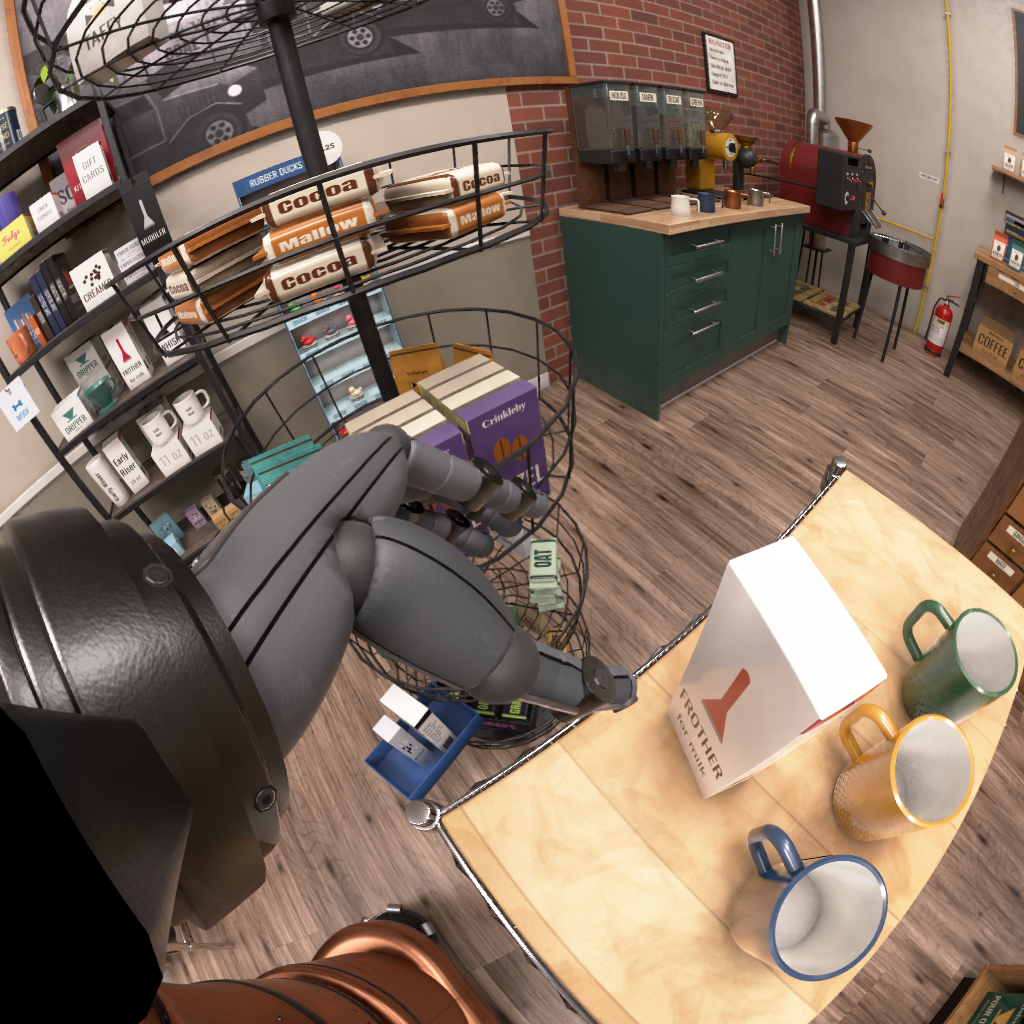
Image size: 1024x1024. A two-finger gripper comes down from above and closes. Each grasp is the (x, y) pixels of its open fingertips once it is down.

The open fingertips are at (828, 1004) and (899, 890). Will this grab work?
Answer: No

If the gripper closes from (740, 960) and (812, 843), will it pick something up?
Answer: Yes

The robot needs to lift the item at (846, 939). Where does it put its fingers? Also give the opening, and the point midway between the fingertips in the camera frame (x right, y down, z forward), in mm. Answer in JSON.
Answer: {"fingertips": [[754, 968], [829, 846]], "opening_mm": 90, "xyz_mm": [170, 238, 165]}

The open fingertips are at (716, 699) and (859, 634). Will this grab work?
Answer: Yes

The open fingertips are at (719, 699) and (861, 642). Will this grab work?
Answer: Yes

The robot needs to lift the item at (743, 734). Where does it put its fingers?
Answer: [[714, 589], [805, 746]]

